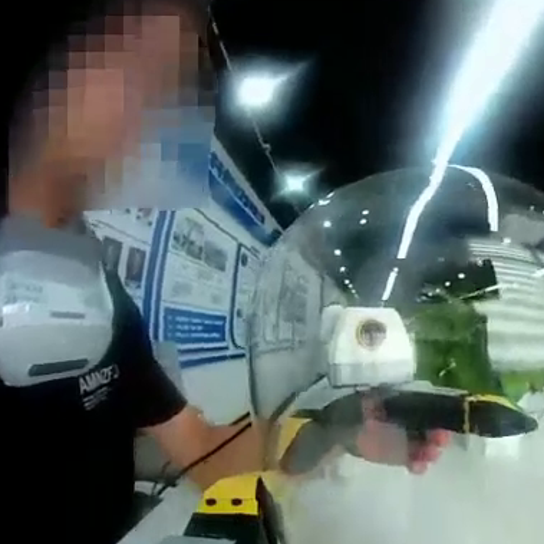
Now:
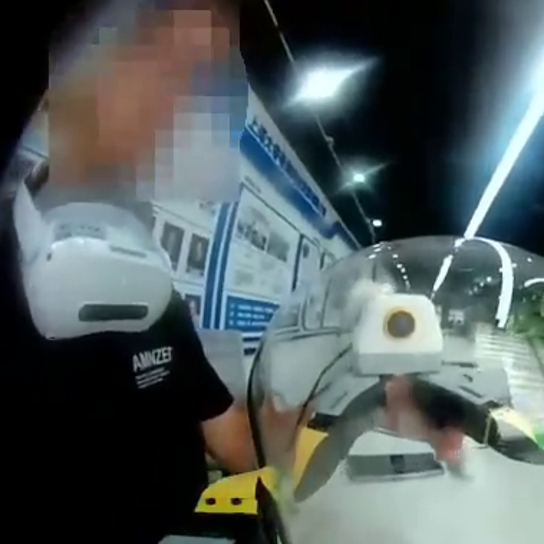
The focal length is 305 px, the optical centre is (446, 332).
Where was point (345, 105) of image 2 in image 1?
[281, 110]
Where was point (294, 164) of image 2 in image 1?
[232, 172]
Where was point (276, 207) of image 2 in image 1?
[212, 216]
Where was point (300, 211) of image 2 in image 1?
[238, 220]
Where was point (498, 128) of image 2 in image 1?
[432, 127]
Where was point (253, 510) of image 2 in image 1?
on the gripper
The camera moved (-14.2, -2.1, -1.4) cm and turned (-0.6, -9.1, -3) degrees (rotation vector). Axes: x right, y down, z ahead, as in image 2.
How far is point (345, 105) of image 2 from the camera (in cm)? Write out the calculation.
Match in image 1: (281, 110)
Lens distortion: too large to triangulate
Depth: about 205.9 cm
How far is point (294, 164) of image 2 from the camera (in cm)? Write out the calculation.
Match in image 1: (232, 172)
Lens distortion: too large to triangulate
Depth: about 233.8 cm
